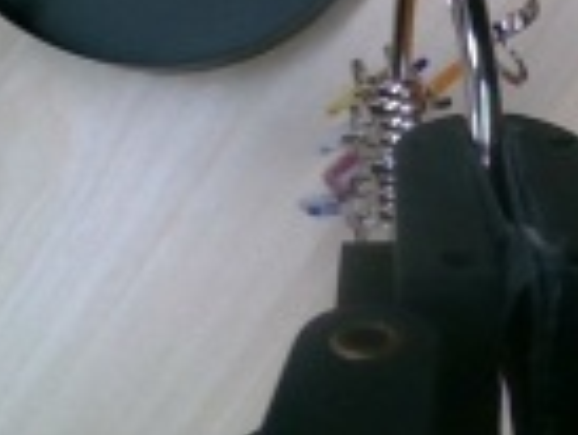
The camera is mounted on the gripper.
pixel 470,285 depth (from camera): 8.1 centimetres
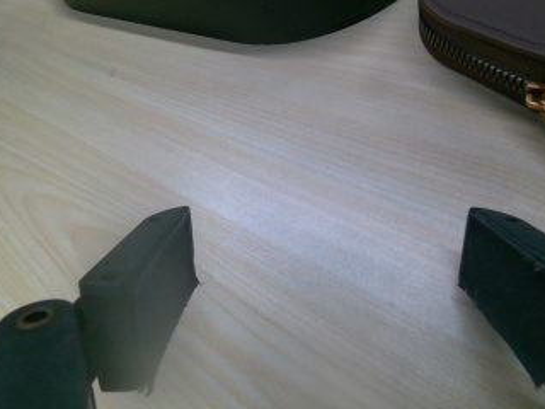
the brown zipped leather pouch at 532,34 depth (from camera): 10.6 centimetres
